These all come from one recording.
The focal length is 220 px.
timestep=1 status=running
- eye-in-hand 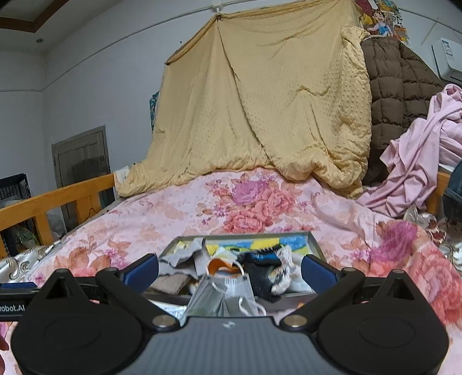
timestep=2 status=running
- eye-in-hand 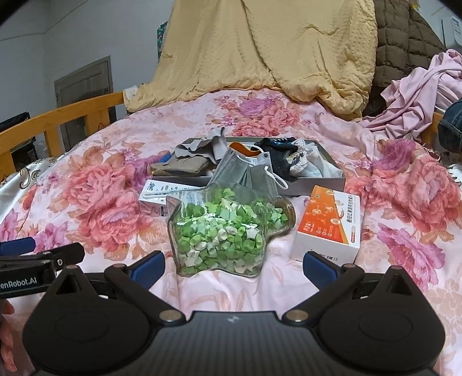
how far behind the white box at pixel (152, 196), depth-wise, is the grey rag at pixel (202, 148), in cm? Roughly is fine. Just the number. 8
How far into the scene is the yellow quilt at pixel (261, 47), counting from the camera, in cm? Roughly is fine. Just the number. 87
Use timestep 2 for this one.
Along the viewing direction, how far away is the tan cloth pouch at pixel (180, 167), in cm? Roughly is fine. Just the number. 36
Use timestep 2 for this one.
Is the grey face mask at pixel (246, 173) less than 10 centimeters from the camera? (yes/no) no
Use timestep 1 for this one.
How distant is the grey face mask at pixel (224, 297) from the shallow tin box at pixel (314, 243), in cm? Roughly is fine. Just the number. 29
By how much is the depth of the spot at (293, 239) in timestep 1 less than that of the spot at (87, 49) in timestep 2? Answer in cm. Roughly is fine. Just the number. 77
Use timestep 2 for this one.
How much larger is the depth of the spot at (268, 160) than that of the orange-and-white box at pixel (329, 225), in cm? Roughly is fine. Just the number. 10
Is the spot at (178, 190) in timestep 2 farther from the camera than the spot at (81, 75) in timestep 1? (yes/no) no
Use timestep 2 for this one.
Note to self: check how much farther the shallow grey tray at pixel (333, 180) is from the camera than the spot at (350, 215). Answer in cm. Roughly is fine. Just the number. 9
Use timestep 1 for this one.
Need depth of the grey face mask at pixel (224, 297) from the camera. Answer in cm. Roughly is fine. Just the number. 27
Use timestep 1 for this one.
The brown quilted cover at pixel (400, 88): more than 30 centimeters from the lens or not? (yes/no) yes
